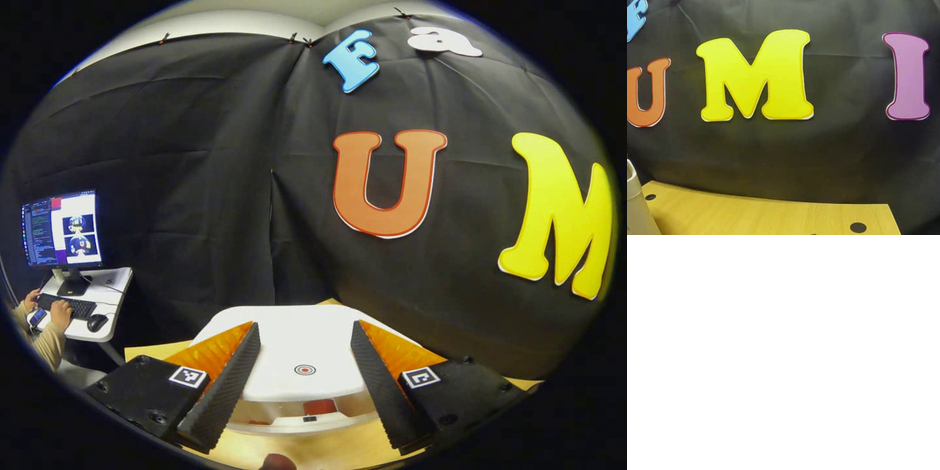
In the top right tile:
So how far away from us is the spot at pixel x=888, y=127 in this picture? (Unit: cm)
around 49.9 cm
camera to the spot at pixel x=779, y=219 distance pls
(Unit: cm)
around 54.1 cm
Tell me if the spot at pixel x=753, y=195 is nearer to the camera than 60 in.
yes
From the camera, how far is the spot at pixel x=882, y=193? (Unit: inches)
around 22.1 in
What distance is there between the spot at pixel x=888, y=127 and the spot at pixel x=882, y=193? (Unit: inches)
around 10.6 in
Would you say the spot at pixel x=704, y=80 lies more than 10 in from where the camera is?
yes
